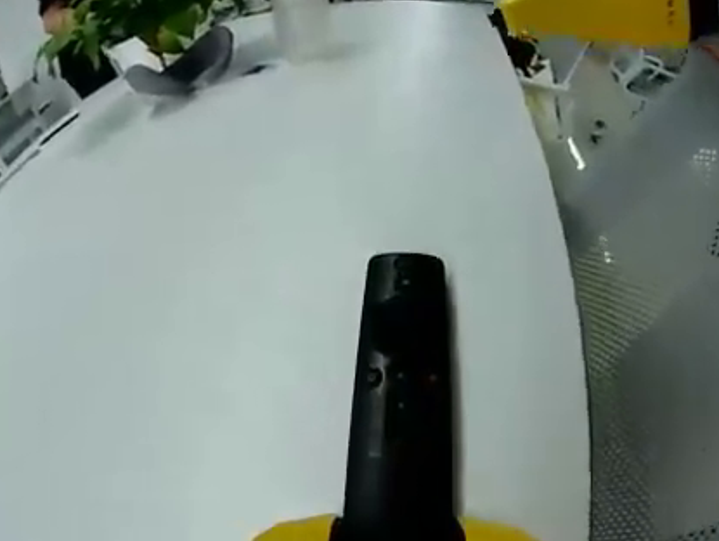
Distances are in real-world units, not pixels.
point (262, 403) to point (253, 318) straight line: 47 millimeters
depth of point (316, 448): 133 millimeters
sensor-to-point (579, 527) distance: 97 millimeters
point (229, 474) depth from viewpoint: 128 millimeters
